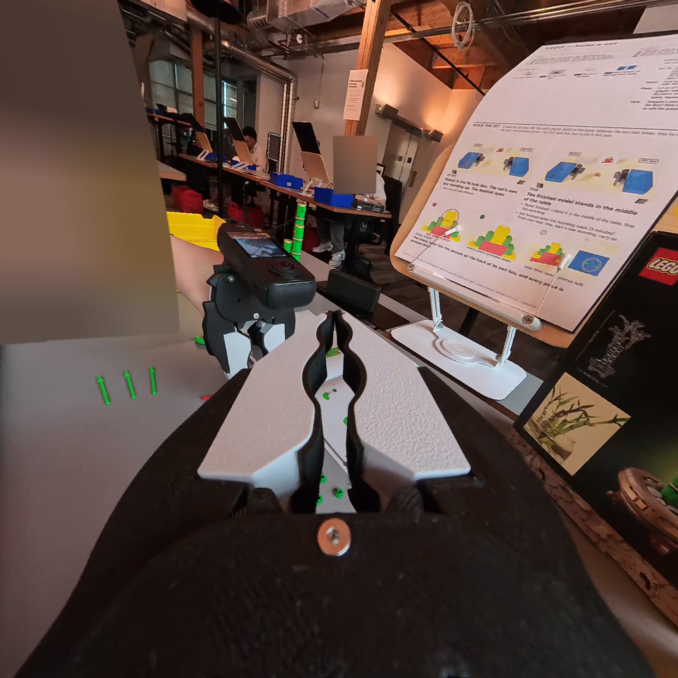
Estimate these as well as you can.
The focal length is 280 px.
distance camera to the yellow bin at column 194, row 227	26.3 in
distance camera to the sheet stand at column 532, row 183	15.3 in
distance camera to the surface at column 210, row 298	10.2 in
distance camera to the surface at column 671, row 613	8.8 in
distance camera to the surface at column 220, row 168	114.5 in
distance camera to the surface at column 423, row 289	129.9 in
